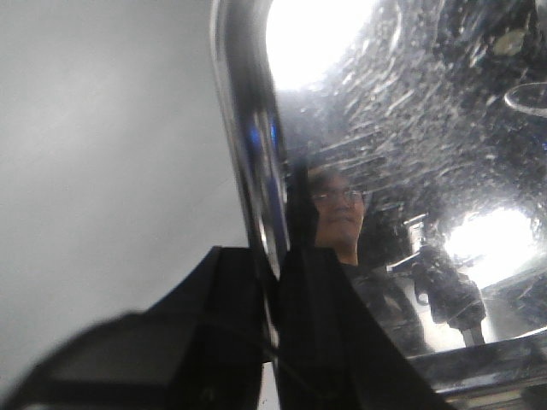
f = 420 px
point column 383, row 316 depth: 16.0 centimetres
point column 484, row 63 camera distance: 12.1 centimetres
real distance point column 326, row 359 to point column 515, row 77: 10.4 centimetres
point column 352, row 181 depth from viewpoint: 13.4 centimetres
